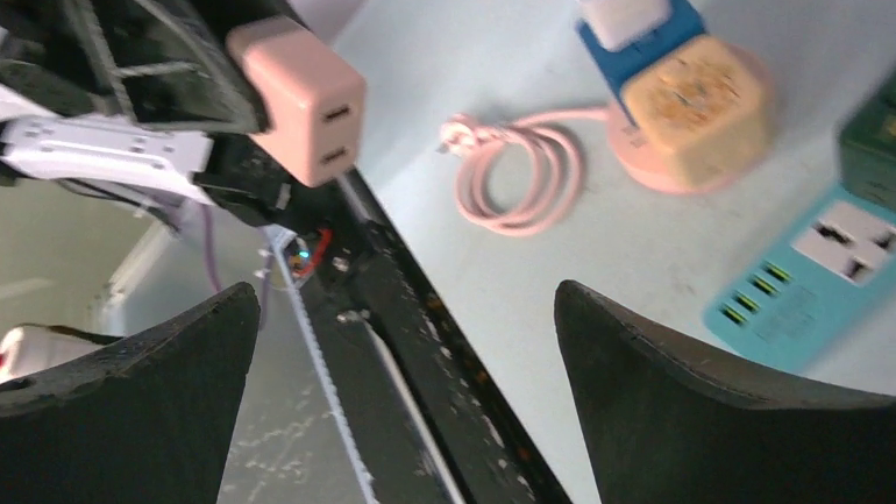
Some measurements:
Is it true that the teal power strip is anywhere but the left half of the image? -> yes
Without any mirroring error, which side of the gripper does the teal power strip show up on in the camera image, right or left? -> right
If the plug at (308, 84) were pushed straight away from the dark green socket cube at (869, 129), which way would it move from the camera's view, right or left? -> left
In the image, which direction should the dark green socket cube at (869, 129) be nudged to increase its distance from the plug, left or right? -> right
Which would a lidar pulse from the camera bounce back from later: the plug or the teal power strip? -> the teal power strip
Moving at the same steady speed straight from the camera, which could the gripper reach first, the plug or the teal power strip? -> the plug
